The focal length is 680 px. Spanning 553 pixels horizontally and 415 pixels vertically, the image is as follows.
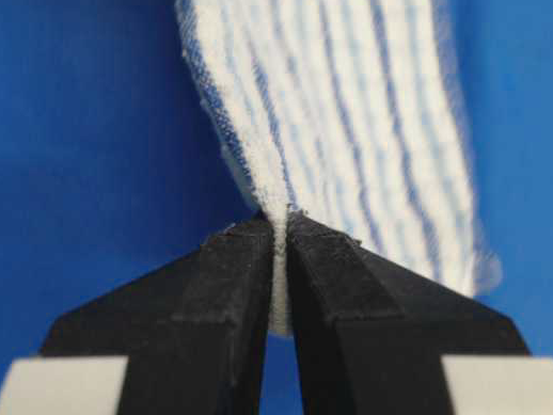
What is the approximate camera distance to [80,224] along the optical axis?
0.815 ft

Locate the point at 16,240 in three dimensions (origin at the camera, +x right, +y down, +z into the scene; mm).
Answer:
(-93, 12, 241)

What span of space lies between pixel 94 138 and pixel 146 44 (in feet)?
0.13

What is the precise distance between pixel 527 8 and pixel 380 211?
0.10 meters

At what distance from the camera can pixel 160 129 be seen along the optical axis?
25.0 centimetres

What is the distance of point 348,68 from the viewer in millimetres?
243

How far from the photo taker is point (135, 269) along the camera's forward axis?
0.25 meters

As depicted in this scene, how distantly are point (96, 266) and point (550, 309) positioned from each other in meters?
0.17

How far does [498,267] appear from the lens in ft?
0.85

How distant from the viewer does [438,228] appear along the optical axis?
0.824 ft

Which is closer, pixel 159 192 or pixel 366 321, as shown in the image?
pixel 366 321

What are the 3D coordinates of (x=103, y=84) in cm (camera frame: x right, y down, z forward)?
(-6.4, -4.5, 24.7)

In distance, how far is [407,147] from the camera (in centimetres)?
24.9

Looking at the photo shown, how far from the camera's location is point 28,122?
24.3cm

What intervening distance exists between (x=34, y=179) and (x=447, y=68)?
0.16m

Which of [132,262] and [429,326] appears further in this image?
[132,262]

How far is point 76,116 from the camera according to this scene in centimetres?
24.6

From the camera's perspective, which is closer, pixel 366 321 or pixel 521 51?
pixel 366 321

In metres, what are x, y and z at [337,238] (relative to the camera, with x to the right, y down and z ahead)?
(0.012, 0.006, 0.129)

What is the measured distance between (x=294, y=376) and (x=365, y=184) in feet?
0.25
